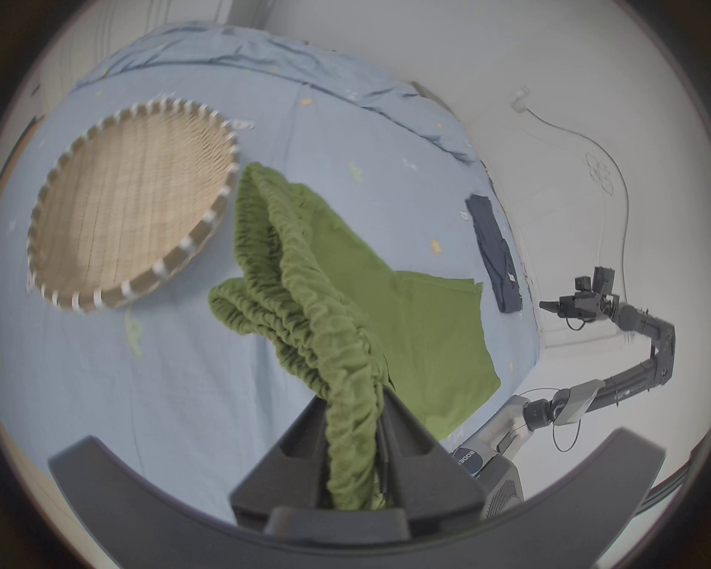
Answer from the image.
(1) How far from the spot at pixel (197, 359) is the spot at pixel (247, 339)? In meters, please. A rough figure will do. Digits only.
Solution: 0.06
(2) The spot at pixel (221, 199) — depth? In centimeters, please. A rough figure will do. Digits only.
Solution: 14
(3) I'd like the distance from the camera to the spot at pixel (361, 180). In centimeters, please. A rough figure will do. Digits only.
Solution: 34
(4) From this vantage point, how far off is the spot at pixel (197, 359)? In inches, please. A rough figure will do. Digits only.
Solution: 6
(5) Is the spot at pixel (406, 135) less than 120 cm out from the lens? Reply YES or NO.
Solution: YES
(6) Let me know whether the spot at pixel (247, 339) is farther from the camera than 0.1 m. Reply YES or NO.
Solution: YES
